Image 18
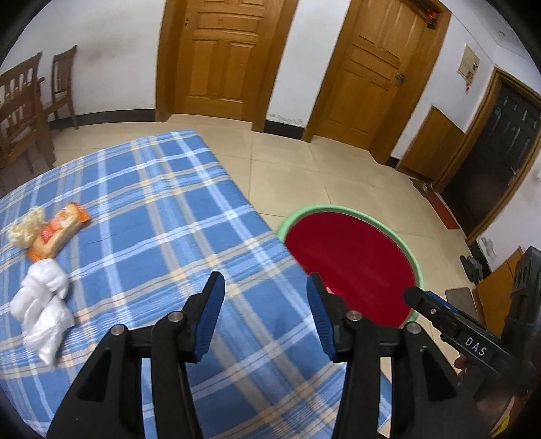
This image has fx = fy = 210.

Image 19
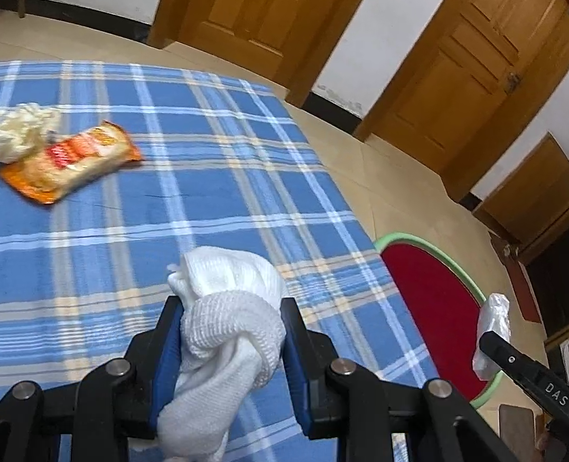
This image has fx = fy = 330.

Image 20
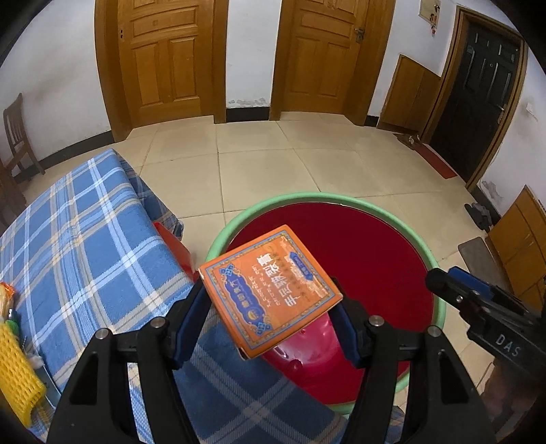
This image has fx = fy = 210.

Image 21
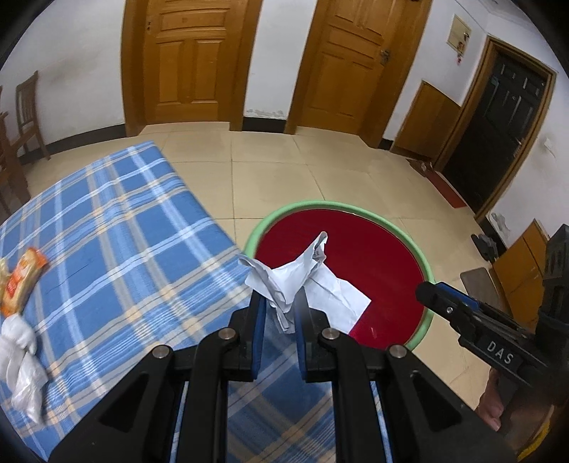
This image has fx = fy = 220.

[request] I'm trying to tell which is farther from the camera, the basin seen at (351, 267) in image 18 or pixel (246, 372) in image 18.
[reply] the basin seen at (351, 267) in image 18
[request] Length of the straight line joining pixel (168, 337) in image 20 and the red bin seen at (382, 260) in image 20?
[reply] about 0.27 meters
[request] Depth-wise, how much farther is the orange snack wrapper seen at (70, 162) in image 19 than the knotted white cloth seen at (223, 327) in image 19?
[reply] about 0.09 meters
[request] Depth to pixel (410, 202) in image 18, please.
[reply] about 1.61 meters
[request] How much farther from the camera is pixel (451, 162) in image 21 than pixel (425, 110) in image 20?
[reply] 0.29 meters
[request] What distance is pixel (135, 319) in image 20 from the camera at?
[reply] about 0.12 meters
